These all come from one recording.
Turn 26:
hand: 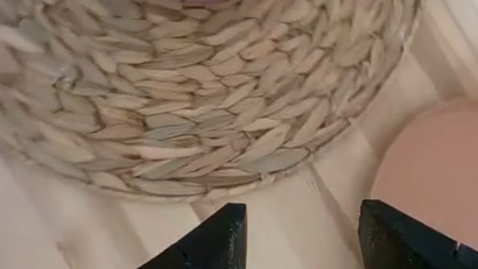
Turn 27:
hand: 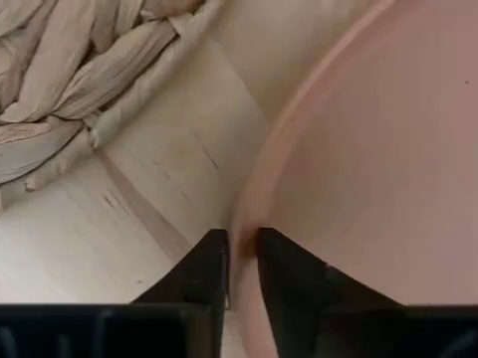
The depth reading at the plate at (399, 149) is 103 millimetres.
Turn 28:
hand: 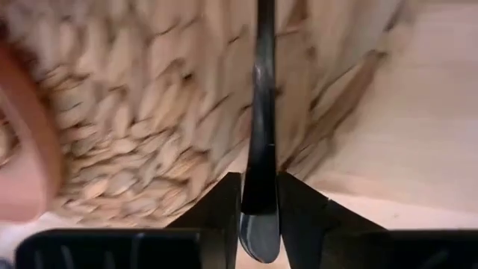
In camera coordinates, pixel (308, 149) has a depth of 104 millimetres.
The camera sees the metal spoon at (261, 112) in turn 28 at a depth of 99 millimetres.
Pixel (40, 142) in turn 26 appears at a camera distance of 261 millimetres.
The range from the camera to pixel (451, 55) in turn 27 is 95 millimetres.
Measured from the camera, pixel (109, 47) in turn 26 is 265 millimetres away.
